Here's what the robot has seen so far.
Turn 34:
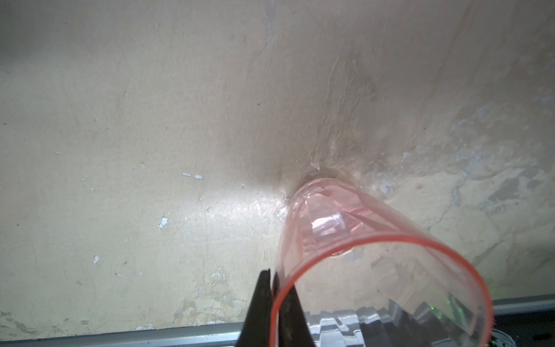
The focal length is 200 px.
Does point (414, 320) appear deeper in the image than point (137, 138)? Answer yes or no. yes
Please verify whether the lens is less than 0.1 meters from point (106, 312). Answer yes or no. no
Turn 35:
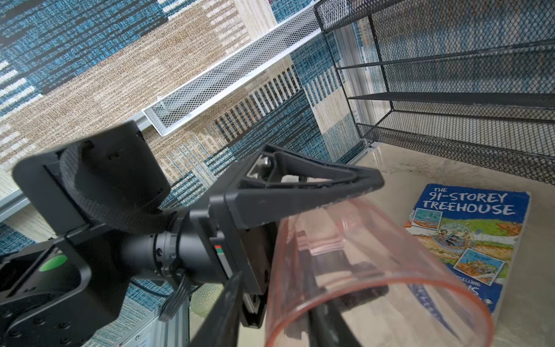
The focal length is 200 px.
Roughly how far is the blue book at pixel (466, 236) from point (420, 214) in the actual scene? 0.067 meters
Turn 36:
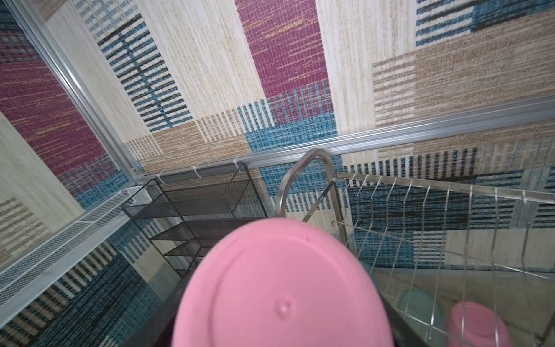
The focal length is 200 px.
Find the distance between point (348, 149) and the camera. 0.410 meters
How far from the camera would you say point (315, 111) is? 0.421 meters
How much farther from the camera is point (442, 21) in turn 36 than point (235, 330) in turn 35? 0.226 meters
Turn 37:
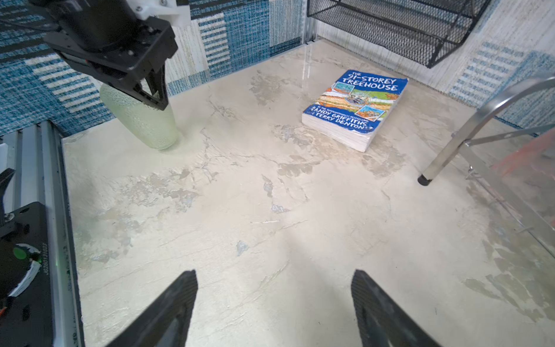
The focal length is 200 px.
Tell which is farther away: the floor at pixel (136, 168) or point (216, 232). the floor at pixel (136, 168)
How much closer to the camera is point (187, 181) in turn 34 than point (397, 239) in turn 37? 0.103 meters
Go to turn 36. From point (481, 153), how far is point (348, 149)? 0.251 meters
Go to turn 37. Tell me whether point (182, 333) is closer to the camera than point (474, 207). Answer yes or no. yes
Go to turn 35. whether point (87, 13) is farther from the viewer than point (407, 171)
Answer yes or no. no
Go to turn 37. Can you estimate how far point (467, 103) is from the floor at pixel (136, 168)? 0.685 meters
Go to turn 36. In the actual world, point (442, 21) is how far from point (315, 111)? 0.226 meters
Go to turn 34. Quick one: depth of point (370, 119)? 0.144 meters
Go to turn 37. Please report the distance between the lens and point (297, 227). 0.273 meters
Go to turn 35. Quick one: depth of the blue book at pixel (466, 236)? 0.304 meters
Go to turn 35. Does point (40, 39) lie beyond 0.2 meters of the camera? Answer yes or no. yes
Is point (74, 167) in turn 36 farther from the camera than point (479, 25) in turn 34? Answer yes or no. yes
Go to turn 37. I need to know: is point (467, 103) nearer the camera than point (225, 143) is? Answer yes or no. no
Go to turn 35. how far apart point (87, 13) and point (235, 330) 0.510 meters
